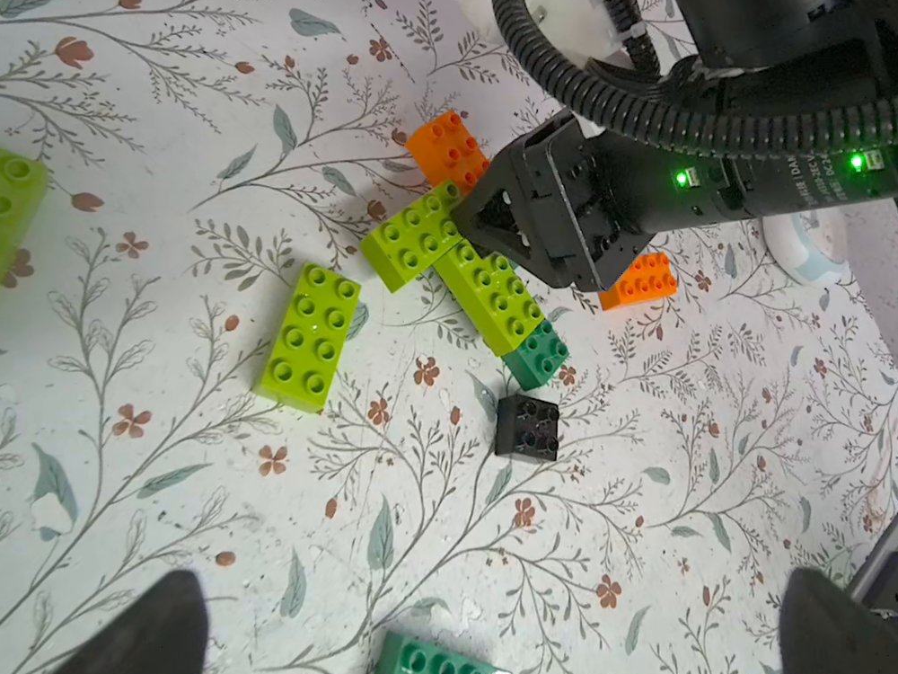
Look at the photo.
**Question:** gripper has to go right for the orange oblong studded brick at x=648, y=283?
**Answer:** Yes.

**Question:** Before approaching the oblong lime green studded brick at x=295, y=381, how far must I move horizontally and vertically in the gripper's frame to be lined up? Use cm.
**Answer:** Left: 9.8 cm and down: 9.1 cm.

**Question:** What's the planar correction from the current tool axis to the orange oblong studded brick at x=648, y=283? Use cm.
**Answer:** Right: 10.8 cm and down: 12.9 cm.

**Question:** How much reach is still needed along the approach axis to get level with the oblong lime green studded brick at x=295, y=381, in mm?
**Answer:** 169 mm.

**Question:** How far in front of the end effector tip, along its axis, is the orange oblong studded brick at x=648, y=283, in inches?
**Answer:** 12.9 in.

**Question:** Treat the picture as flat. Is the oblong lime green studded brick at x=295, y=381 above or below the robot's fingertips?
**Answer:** Above.

